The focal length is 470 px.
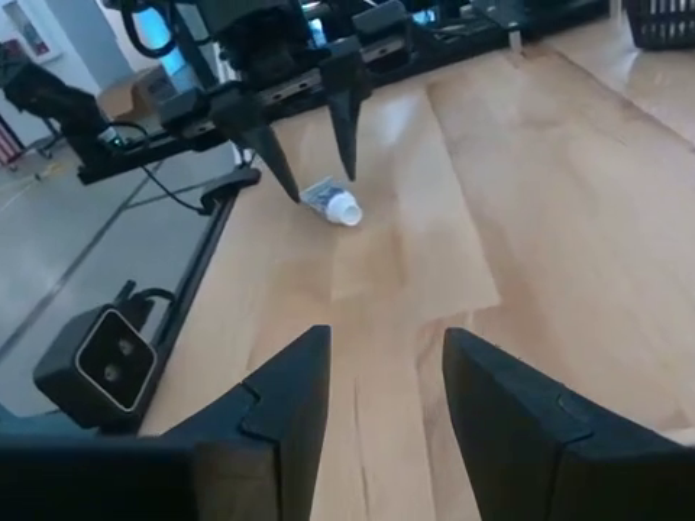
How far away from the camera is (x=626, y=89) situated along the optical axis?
0.36 m

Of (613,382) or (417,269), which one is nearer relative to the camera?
(613,382)

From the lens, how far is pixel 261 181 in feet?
1.48

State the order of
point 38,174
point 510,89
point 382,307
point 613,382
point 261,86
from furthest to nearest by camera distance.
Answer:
point 38,174, point 510,89, point 261,86, point 382,307, point 613,382

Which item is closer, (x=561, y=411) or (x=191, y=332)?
(x=561, y=411)

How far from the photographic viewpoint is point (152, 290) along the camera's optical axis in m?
0.31

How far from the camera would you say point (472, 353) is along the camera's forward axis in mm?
89

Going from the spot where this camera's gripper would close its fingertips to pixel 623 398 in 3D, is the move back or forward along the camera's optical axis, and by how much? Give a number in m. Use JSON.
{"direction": "forward", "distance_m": 0.061}

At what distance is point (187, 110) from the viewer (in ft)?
1.06

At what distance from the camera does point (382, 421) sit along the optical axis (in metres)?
0.20

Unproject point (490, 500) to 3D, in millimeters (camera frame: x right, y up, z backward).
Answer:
(25, -41, -80)

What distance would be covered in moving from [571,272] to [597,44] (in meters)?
0.34

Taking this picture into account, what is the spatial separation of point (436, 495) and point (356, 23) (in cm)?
26.8

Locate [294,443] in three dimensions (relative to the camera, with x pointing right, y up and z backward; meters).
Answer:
(-0.008, -0.026, -0.067)

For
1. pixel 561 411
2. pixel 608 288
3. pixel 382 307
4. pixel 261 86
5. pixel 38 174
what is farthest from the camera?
pixel 38 174

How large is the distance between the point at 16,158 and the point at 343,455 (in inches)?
221.50

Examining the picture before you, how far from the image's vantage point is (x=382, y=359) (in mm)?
224

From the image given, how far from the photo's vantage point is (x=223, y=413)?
0.07m

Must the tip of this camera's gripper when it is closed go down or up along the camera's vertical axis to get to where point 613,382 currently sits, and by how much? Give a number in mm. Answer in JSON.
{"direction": "down", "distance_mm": 27}

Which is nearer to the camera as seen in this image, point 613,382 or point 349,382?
point 613,382

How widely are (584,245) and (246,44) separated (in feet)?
0.78

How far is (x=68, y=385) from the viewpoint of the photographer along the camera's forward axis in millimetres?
217

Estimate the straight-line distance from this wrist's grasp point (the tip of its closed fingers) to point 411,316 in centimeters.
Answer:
13.4

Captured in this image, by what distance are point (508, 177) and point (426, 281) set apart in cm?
11.0

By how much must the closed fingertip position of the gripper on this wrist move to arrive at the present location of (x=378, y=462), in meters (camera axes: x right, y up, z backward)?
(0.000, -0.060, -0.073)

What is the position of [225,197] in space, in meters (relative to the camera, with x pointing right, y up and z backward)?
(-0.116, 0.060, -0.450)

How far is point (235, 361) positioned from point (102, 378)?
65 millimetres
